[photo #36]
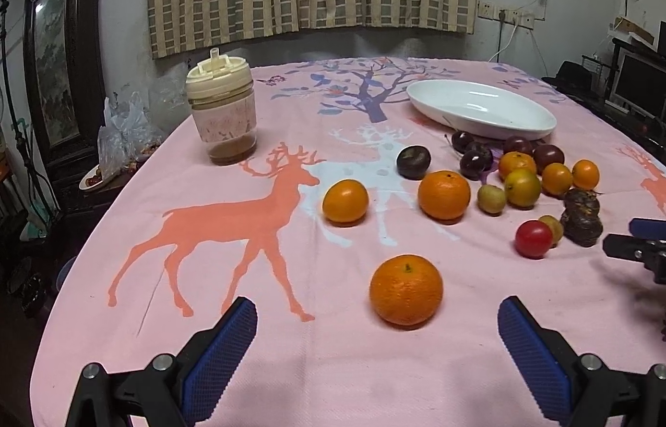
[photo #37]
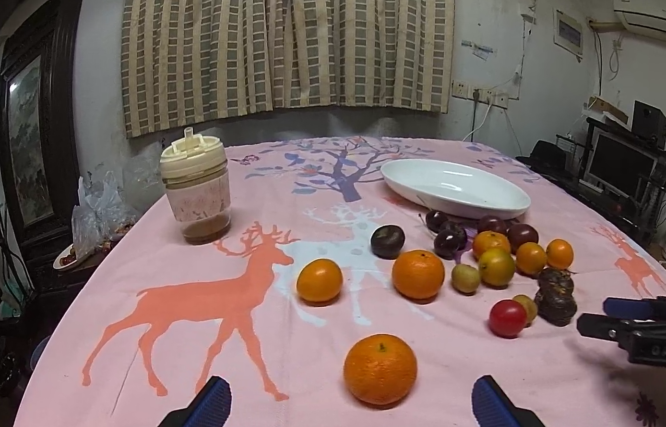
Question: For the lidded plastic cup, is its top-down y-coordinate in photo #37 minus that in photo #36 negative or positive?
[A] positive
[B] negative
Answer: A

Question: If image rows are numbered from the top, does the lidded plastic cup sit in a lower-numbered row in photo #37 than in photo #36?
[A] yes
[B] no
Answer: B

